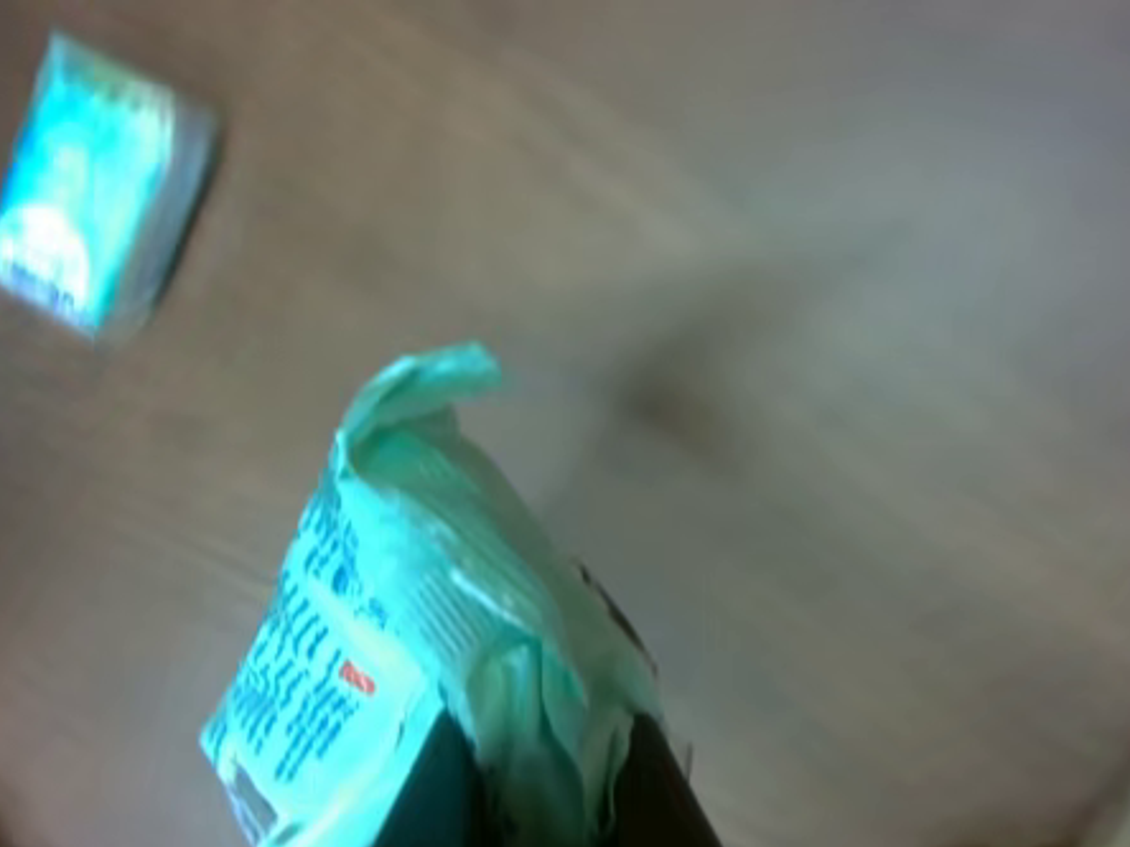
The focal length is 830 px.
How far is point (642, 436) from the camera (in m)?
0.28
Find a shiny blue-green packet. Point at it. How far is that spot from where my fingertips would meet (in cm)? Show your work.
Where the fingertips would meet: pixel (573, 757), depth: about 9.5 cm
Shiny blue-green packet: pixel (110, 164), depth: about 27.1 cm
Forward = object depth - fingertip depth = 27.1 - 9.5 = 17.6 cm
Right of the fingertips: about -15.3 cm
Down from the fingertips: about -13.1 cm
Total distance = sqrt(forward^2 + right^2 + down^2) = sqrt(17.6^2 + (-15.3)^2 + (-13.1)^2) = 26.7 cm
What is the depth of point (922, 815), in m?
0.28
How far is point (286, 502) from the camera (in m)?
0.30
